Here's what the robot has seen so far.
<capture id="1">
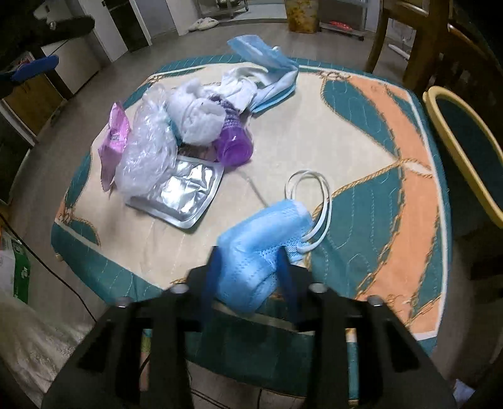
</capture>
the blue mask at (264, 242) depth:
5 in
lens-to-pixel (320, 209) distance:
6 in
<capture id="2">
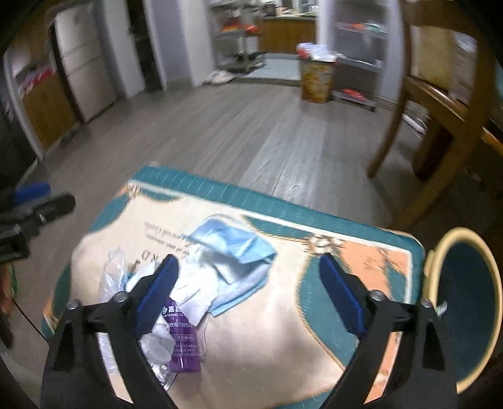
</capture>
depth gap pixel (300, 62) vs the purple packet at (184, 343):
31 in
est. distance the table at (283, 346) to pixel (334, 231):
6 in
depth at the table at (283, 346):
6 in
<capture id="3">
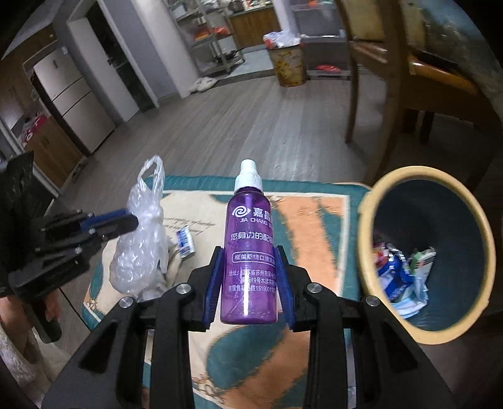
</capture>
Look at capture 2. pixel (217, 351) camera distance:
6 in
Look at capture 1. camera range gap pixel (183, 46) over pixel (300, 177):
32 in
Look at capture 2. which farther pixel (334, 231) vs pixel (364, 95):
Pixel (364, 95)
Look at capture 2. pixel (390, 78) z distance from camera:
35 in
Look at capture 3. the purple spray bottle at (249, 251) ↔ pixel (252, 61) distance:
99 in
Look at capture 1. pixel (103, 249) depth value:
6 in
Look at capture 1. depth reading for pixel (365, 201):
6 in
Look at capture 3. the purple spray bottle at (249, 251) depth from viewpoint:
4 in
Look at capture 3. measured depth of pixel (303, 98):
38 in
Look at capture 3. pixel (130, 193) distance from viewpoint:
7 in
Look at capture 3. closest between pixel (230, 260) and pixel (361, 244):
Pixel (230, 260)
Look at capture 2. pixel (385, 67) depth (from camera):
30 in
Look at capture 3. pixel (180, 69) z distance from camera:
60 in
